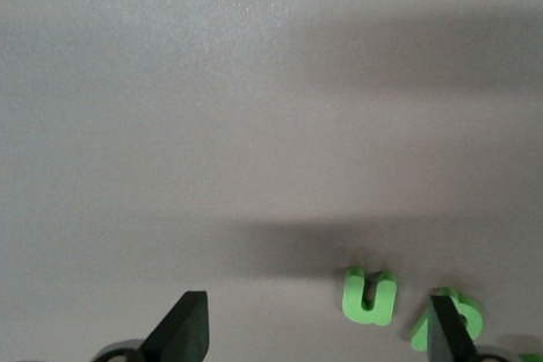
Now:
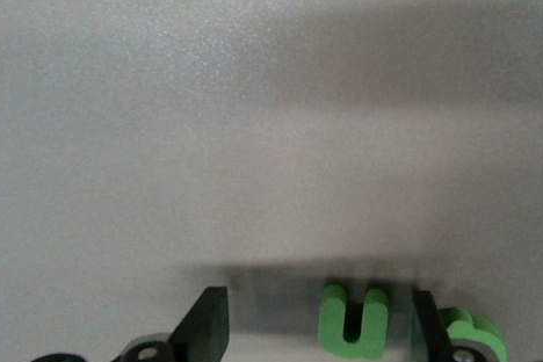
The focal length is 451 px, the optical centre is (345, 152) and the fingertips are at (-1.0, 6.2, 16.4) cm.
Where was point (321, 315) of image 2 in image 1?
[345, 289]
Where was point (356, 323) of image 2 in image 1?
[372, 294]
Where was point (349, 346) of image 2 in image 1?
[365, 312]
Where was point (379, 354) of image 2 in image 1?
[388, 320]
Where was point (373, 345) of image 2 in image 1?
[383, 313]
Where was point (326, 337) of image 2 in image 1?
[348, 306]
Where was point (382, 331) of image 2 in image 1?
[391, 302]
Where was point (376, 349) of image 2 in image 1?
[385, 316]
